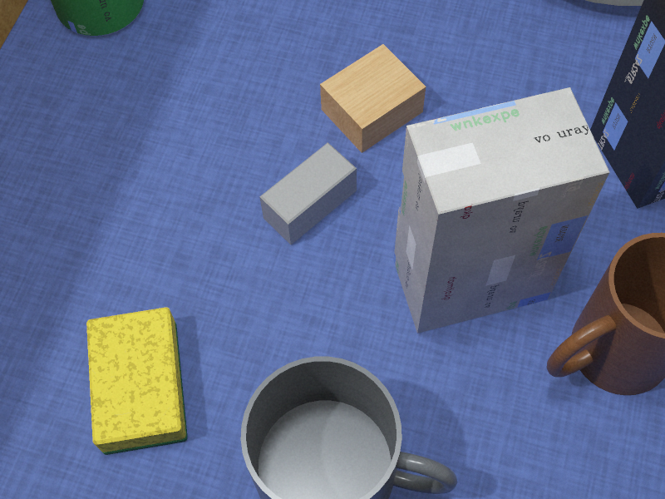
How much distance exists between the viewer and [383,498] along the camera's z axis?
1.830 ft

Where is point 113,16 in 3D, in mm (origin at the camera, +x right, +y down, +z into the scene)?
(-175, -187, 743)

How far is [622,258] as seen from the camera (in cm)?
56.6

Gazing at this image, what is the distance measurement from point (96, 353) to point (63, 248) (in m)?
0.105

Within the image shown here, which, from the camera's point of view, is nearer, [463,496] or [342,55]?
[463,496]

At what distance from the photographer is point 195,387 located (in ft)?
2.061

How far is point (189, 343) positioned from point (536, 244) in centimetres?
24.7

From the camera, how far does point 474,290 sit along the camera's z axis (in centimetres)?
59.8

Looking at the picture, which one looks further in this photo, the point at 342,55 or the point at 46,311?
the point at 342,55

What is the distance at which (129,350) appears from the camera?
609mm

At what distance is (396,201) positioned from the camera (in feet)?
2.260

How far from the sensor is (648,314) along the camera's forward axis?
641 millimetres

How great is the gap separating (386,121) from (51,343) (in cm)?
28.9

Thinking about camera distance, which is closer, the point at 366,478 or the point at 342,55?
the point at 366,478

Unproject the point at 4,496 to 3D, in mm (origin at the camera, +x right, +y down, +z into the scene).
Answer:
(-211, 159, 598)

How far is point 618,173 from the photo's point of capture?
0.692 m

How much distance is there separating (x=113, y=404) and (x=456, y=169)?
0.268 metres
